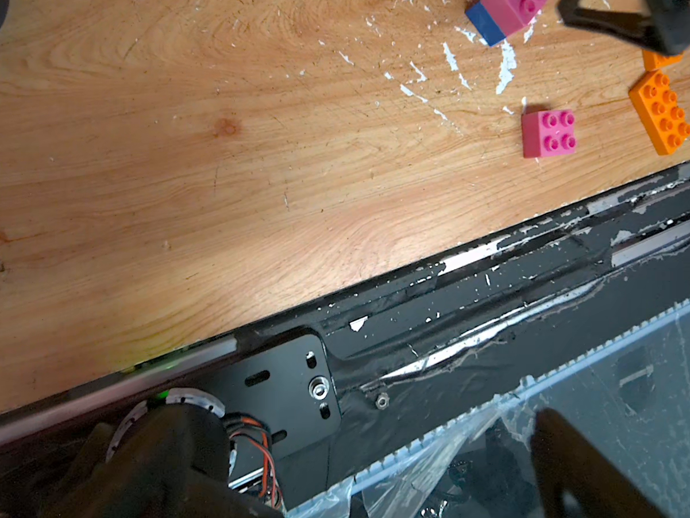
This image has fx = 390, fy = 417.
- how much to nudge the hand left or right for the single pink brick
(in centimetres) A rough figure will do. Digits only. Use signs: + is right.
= 14
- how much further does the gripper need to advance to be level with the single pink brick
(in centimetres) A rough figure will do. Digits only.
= 22
